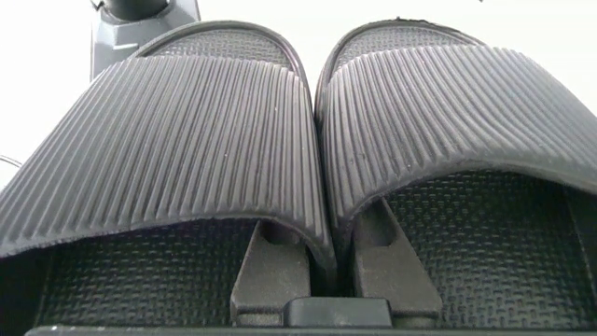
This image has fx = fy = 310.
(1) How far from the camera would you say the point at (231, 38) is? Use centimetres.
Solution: 13.8 cm
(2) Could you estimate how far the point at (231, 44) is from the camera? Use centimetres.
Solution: 13.5 cm
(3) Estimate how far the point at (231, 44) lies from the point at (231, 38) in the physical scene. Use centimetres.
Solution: 0.5 cm
